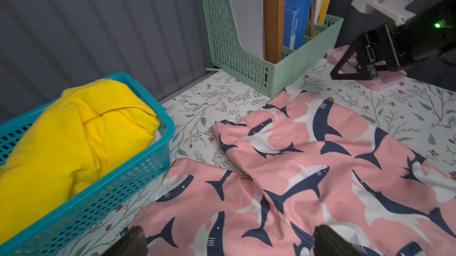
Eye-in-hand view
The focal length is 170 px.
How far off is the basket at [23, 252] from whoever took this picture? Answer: 0.229 m
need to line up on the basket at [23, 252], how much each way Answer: 0.269 m left, 0.145 m down
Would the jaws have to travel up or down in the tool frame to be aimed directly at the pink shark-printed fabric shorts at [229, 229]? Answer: down
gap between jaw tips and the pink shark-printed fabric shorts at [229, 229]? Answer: 0.201 m
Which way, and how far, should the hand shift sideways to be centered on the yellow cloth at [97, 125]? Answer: 0.195 m left
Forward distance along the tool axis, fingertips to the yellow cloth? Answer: 0.177 m
